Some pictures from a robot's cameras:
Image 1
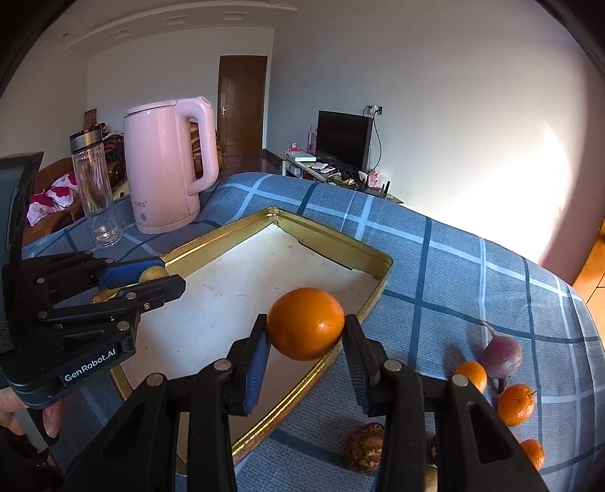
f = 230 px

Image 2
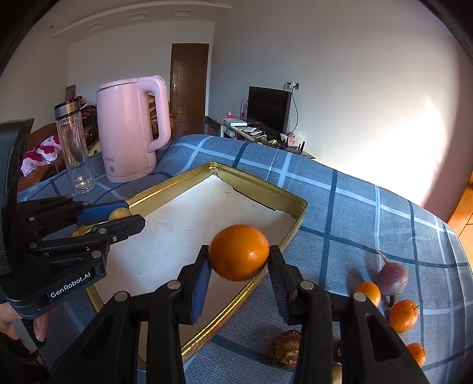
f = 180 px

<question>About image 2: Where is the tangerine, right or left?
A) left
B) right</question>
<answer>B)</answer>
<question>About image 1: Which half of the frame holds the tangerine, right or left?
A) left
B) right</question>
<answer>B)</answer>
